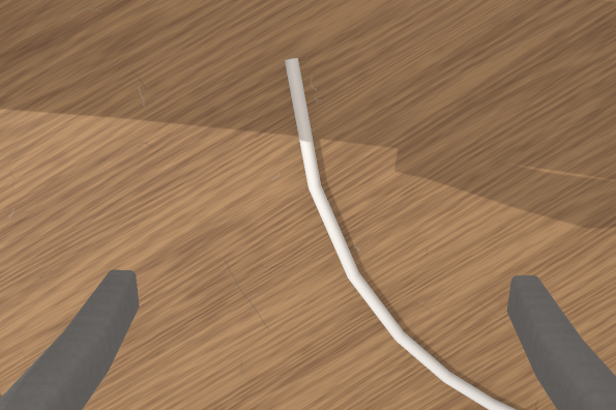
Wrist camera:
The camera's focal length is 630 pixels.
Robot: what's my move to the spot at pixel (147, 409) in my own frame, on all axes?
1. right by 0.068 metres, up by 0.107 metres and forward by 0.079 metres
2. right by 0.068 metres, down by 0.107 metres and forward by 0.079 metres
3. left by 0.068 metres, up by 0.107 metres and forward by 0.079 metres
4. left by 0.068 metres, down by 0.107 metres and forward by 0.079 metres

4.

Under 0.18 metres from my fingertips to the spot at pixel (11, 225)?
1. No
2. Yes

2.

